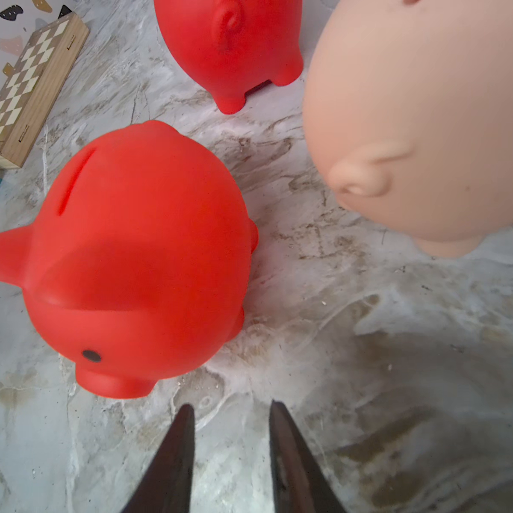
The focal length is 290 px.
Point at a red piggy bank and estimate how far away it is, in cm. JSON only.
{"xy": [128, 262], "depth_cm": 10.1}
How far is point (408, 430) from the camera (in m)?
0.12
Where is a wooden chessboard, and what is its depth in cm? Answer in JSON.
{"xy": [11, 127], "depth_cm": 38.5}
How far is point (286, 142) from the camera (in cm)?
20.4
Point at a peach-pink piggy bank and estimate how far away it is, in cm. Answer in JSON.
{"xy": [470, 102], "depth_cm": 7.2}
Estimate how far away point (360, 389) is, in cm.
13.4
